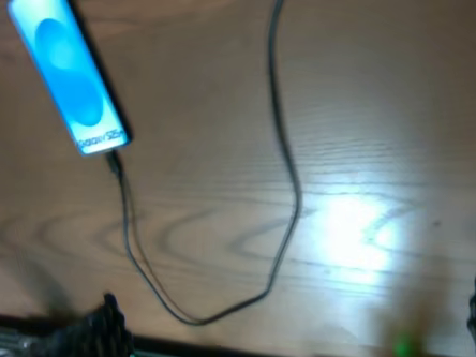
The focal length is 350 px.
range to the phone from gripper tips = 36.7 cm
